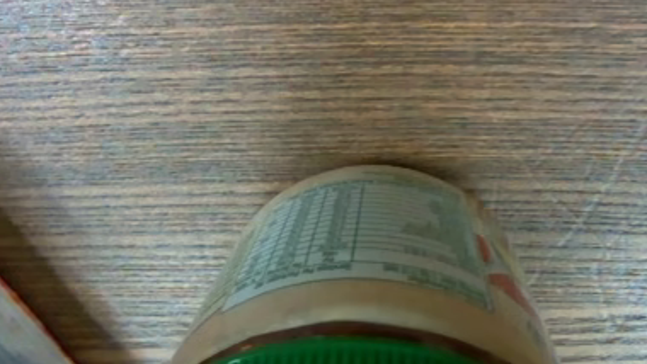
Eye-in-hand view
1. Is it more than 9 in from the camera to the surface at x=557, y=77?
No.
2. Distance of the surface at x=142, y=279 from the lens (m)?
It's 0.140 m away.
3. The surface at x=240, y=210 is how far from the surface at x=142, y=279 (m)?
About 0.033 m.
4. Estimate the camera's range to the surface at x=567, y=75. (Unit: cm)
I'd say 10.8 cm.
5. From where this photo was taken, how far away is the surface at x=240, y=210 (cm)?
12.9 cm from the camera.
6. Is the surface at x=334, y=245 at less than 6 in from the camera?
Yes.
